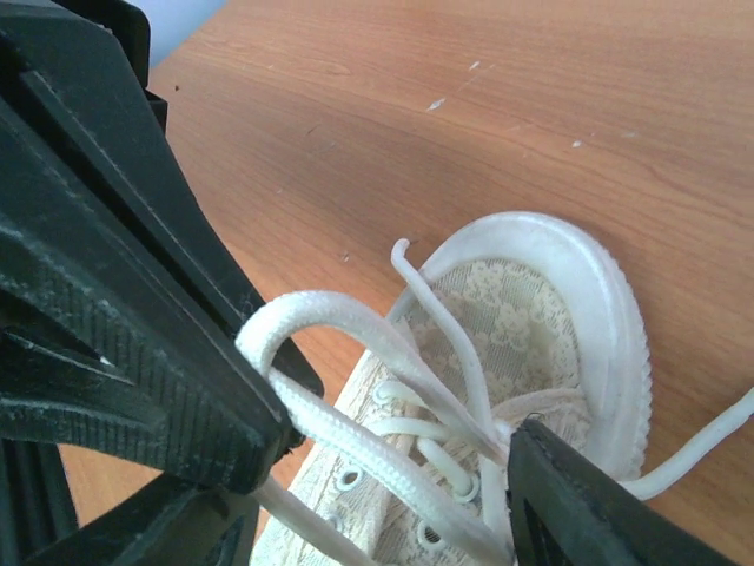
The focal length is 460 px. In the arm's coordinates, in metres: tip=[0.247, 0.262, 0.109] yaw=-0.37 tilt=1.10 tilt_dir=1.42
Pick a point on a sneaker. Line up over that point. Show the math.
Sneaker: at (516, 323)
Going straight down, the gripper lands at: (382, 445)
Offset right in the picture ≈ 0.026 m
Offset up in the picture ≈ 0.053 m
Picture right, in the arm's axes = (cos(yaw), sin(yaw)) = (cos(-0.37), sin(-0.37)) = (0.932, -0.362)
Picture up, in the arm's axes = (-sin(yaw), cos(yaw)) = (0.362, 0.932)
Move = offset right * picture right + offset up * picture up = 0.026 * (0.932, -0.362) + 0.053 * (0.362, 0.932) = (0.043, 0.040) m
Goal = tip + move = (0.247, 0.262) + (0.043, 0.040) = (0.290, 0.302) m
Distance to move = sqrt(0.043^2 + 0.040^2) = 0.059 m
Lined up already (within 0.02 m)? 0.059 >= 0.02, so no
